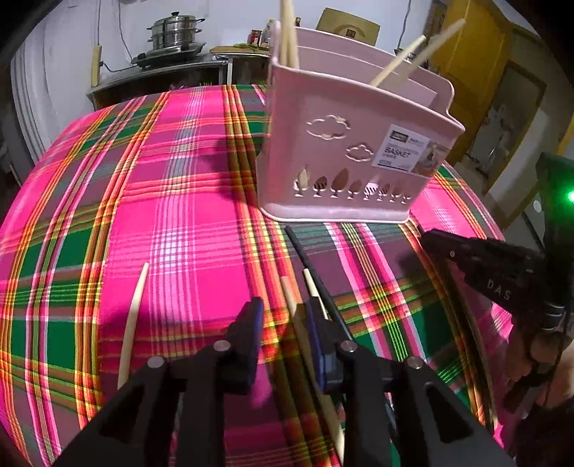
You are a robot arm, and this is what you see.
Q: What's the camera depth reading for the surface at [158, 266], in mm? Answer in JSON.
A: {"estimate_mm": 130}
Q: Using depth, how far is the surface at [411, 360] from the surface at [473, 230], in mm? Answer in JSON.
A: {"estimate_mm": 257}
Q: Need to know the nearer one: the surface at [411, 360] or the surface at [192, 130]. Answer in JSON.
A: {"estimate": "surface at [411, 360]"}
